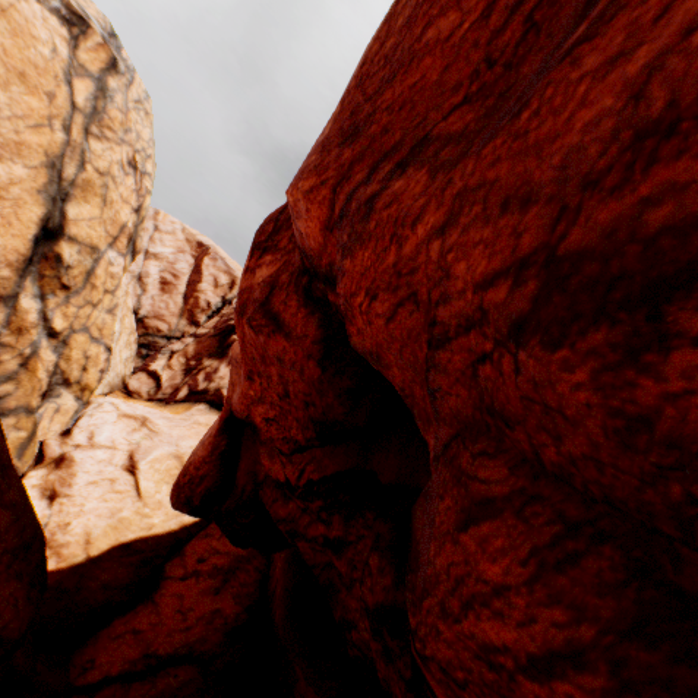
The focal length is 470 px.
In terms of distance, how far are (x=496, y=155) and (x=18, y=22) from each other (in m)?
19.1

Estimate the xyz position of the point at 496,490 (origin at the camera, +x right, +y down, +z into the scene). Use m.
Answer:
(0.78, 0.75, 2.43)

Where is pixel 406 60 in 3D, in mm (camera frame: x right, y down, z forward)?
(415, -2072, 3415)

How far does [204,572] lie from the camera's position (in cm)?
1720

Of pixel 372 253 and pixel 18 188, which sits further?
pixel 18 188

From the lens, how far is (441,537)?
2.84m

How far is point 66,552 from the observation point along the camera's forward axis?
16.2m

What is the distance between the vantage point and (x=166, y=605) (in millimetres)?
16275

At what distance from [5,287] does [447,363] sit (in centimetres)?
1834

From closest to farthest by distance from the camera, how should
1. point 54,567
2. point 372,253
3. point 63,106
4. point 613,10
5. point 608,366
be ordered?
point 608,366
point 613,10
point 372,253
point 54,567
point 63,106

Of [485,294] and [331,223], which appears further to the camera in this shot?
[331,223]

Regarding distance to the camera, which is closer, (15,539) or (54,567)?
(15,539)

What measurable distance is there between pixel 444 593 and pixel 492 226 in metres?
2.09

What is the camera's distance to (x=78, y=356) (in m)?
19.7

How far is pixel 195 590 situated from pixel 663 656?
59.0ft

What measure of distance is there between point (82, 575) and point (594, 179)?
1943cm

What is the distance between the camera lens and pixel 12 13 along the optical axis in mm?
14674

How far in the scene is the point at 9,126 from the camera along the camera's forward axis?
1523cm

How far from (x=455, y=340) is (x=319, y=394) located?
2849 mm

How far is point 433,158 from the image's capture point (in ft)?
9.79

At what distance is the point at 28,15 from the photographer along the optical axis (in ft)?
50.2

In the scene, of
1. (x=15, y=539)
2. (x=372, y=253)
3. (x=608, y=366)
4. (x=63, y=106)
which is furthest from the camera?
(x=63, y=106)

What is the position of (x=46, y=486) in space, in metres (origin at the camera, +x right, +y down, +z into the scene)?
(-11.27, 5.15, 17.45)
